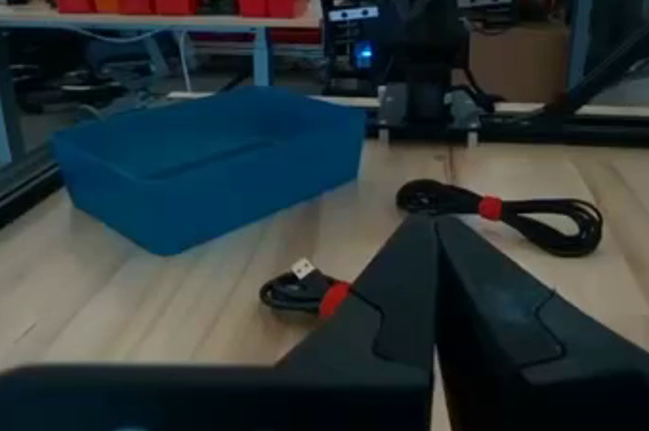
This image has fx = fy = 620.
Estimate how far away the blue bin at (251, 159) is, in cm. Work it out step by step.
True span ≈ 27.8 cm
Edge pixels: (75, 202), (363, 130)
Span in the image = √((363 - 75)² + (202 - 130)²) = 297 px
Depth = focal length × true span / span in the image = 620 × 27.8 / 297 = 58.0 cm
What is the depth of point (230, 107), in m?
0.72
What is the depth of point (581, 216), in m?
0.52
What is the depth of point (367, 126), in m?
0.78
